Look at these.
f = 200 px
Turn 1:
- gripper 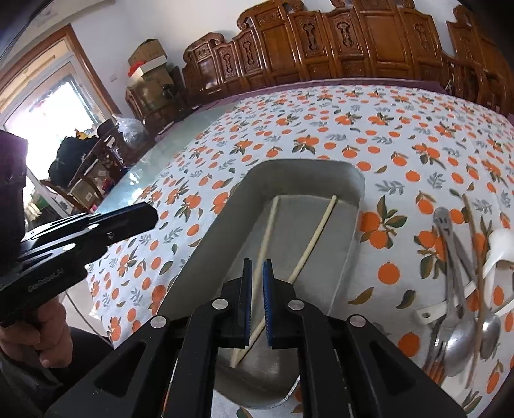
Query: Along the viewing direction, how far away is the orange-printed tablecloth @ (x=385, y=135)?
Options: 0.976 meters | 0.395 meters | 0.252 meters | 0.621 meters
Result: 0.252 meters
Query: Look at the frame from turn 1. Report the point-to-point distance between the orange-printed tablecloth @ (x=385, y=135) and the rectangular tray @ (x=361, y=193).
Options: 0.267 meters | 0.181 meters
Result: 0.181 meters
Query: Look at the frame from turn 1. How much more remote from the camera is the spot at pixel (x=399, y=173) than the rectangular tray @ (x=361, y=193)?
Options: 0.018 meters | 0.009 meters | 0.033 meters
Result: 0.033 meters
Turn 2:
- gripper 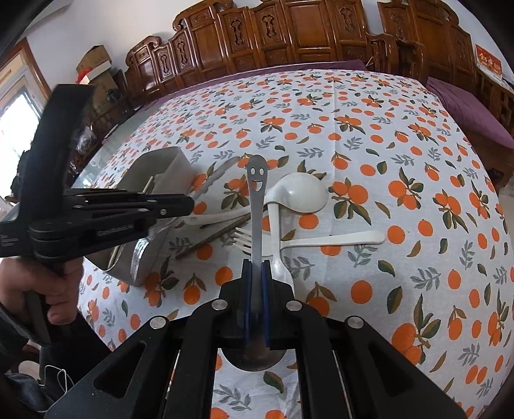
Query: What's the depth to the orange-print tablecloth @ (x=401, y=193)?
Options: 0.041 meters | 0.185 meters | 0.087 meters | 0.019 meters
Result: 0.185 meters
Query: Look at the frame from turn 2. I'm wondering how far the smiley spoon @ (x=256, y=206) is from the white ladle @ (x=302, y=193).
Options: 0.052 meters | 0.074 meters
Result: 0.074 meters
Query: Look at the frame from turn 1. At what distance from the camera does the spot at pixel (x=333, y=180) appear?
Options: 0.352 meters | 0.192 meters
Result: 0.192 meters
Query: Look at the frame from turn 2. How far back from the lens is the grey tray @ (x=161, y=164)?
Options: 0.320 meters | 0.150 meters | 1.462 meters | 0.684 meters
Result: 0.320 meters
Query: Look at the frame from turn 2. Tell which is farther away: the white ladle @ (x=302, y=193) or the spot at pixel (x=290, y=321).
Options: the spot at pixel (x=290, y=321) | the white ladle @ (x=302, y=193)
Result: the white ladle @ (x=302, y=193)
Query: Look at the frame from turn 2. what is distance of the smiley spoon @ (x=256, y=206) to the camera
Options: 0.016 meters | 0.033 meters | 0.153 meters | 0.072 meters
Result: 0.153 meters
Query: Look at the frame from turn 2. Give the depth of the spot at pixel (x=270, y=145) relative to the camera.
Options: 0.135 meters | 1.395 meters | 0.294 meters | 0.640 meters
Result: 0.294 meters
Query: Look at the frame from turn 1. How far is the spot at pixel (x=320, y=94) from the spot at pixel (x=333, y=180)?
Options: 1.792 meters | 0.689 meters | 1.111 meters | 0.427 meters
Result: 0.427 meters
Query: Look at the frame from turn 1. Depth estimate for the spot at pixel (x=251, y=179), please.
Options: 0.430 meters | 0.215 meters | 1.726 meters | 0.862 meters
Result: 0.215 meters
